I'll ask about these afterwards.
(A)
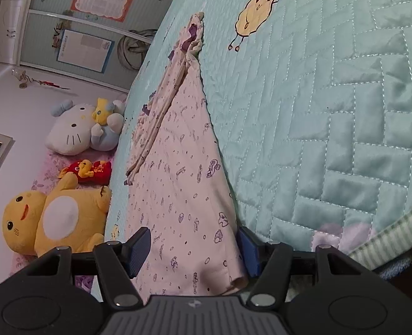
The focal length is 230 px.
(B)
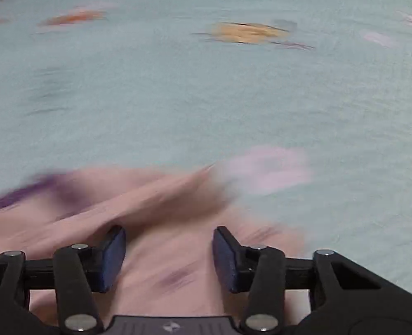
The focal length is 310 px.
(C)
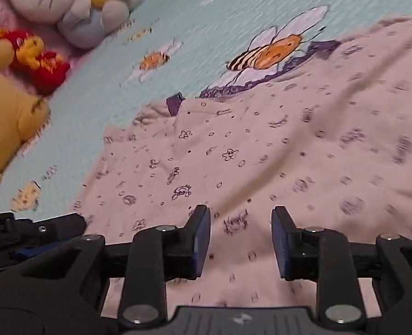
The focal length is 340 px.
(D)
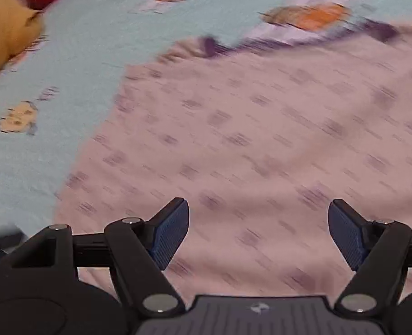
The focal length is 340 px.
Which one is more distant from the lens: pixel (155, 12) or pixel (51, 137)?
Pixel (155, 12) is deeper.
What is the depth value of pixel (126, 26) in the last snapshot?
It's 0.56 m away.
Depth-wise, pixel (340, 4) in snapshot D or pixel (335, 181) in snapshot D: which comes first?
Pixel (335, 181) in snapshot D is nearer.
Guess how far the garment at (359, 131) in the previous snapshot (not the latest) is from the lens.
It's about 0.21 m away.
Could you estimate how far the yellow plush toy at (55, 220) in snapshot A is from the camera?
0.87 m.
